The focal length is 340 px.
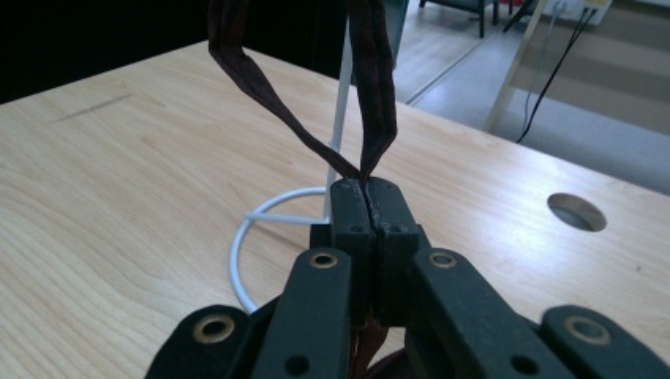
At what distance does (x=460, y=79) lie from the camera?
2175mm

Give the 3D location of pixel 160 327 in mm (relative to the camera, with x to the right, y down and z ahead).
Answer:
(-103, 82, 202)

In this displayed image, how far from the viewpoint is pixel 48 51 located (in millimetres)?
584

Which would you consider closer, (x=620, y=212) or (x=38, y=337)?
(x=38, y=337)

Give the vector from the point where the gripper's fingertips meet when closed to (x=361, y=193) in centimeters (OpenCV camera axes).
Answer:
(-0.1, -0.5, -0.6)

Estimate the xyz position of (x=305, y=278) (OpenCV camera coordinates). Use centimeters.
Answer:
(-0.5, 1.7, 6.6)

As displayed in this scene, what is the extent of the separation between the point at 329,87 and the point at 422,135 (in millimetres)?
145

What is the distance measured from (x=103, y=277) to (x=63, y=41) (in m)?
0.589

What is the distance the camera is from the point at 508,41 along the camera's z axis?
9.255 feet

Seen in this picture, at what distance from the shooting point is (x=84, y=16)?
614 millimetres

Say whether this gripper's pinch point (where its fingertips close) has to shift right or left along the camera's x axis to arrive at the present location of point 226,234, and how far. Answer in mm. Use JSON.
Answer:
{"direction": "left", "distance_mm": 90}

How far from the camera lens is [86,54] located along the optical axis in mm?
637

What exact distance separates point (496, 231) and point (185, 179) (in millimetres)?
269

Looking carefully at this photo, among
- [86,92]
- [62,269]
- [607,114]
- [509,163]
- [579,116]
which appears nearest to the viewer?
[62,269]

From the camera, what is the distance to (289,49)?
1.292m

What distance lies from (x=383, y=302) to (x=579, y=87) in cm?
144.9

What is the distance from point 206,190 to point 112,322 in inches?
4.75

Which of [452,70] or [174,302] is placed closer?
[174,302]

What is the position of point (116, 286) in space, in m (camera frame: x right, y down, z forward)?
(-0.140, 0.063, 0.219)

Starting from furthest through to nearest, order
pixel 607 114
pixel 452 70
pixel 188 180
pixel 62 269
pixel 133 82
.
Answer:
pixel 452 70 > pixel 607 114 > pixel 133 82 > pixel 188 180 > pixel 62 269

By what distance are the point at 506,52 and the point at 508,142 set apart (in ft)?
8.851

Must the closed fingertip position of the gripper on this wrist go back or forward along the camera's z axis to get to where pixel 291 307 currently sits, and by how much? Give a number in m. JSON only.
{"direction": "back", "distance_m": 0.054}

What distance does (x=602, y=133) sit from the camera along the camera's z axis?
68.79 inches

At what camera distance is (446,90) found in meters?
2.041

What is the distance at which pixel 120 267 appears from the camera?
22.9 cm

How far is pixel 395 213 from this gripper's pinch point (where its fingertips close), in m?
0.024

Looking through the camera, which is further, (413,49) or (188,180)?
(413,49)
